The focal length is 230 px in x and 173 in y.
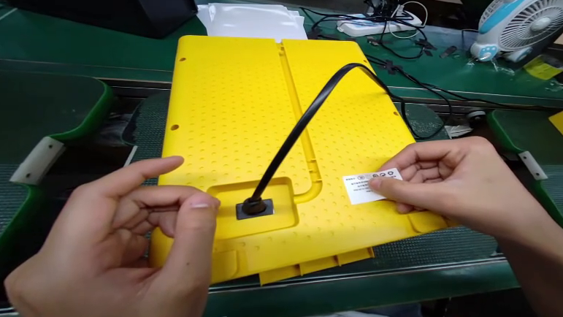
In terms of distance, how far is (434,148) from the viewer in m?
0.158

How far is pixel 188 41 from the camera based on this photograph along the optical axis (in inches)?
11.02

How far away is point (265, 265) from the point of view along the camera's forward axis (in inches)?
6.76

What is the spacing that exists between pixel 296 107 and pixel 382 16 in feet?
1.933

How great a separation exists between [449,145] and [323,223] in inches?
4.67

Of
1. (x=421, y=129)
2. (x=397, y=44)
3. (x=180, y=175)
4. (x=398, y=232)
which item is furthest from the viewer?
(x=397, y=44)

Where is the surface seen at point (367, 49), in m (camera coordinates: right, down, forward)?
(0.224, -0.383, 0.543)

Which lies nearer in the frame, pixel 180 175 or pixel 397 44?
pixel 180 175

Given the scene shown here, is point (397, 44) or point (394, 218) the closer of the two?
point (394, 218)

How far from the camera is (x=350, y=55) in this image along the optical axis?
28.1 centimetres

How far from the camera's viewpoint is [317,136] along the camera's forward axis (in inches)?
8.48

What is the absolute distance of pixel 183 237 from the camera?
140mm

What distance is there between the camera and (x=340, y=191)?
19.1 cm

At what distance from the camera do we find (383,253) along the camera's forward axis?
338mm

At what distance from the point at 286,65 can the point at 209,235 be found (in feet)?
0.770

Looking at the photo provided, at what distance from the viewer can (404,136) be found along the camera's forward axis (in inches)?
8.64

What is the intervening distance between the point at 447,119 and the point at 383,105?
58.7 centimetres

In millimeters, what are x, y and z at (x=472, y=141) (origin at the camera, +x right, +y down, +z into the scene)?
(134, -14, 142)

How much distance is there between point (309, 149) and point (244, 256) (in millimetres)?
111

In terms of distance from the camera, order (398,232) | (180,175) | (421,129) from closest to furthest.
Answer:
(398,232) < (180,175) < (421,129)

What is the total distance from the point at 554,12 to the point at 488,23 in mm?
145

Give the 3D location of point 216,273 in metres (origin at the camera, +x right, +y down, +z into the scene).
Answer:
(-0.035, 0.087, 0.163)

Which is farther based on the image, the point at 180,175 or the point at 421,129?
the point at 421,129
